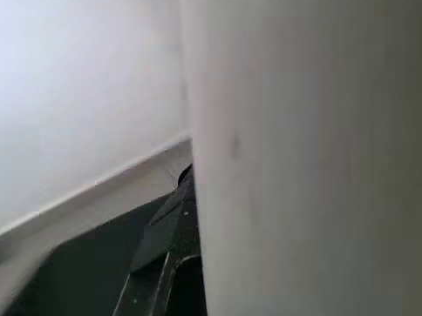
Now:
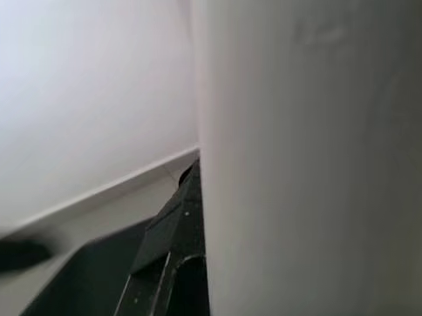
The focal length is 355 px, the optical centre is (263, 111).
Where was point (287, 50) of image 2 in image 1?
out of view
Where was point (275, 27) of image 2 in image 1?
out of view
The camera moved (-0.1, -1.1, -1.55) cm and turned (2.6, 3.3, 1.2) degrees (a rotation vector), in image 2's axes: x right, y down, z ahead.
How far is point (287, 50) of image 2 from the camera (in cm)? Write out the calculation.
Match in image 1: out of view, so can't triangulate
Depth ≈ 4.7 cm
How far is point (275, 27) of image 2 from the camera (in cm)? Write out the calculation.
Match in image 1: out of view, so can't triangulate
Depth ≈ 4.7 cm
